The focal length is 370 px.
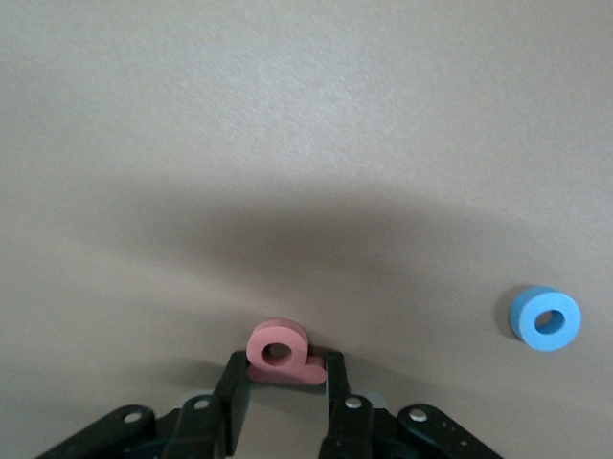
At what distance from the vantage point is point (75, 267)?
0.489 ft

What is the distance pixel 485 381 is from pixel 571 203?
0.081 meters

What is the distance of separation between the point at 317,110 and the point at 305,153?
1.6 centimetres

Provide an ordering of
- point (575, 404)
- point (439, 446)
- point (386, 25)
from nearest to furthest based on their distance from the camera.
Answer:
1. point (439, 446)
2. point (386, 25)
3. point (575, 404)

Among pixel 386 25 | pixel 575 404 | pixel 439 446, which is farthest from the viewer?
pixel 575 404

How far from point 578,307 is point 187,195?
0.158 meters

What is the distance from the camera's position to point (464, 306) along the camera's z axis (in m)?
0.151

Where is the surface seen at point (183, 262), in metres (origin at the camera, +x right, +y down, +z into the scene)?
(-0.050, 0.012, 0.148)

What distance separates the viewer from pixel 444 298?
15.1cm

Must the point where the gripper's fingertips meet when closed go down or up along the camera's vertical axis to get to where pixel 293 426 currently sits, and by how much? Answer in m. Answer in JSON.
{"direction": "down", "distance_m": 0.022}

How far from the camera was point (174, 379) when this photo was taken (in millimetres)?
158

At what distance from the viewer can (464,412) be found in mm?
161

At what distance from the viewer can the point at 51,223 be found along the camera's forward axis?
0.479ft

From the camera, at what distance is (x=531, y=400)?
0.159 meters

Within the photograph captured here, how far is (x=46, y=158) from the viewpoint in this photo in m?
0.141

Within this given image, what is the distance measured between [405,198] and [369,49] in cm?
5.6

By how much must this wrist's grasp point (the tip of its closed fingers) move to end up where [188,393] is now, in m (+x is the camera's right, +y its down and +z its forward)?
(-0.042, 0.006, -0.006)

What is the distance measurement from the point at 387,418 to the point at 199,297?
8.4cm

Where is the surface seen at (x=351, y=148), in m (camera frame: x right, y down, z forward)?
(0.016, -0.032, 0.140)

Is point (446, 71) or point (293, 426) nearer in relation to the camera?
point (446, 71)

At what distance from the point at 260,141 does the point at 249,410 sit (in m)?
0.114

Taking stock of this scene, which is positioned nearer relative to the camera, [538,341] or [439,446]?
[439,446]

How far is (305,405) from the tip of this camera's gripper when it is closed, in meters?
0.016

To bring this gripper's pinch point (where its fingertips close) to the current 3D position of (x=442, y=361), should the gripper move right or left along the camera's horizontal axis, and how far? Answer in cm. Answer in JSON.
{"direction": "right", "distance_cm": 6.6}

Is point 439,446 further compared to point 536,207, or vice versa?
point 536,207

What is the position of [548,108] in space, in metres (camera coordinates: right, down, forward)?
(0.089, -0.047, 0.136)

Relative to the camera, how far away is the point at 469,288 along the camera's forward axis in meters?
0.150
